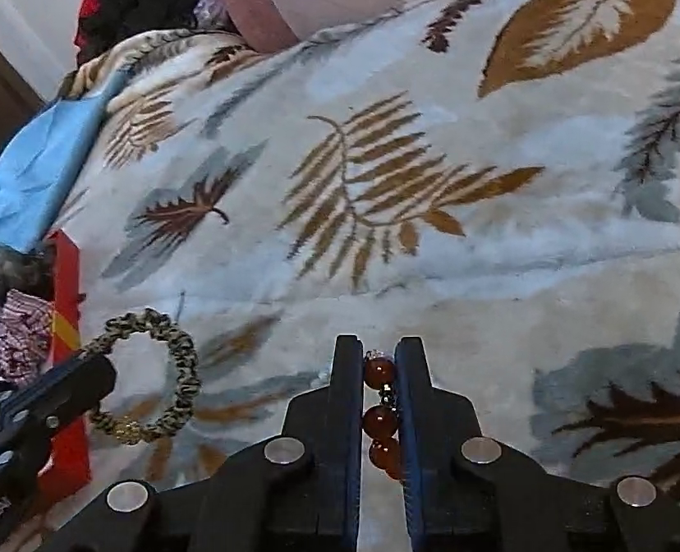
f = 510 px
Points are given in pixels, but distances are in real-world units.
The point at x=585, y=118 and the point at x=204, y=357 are 24.8 cm apart.
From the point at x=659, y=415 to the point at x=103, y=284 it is 38.8 cm.
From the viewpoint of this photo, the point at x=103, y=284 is 38.4 cm away.
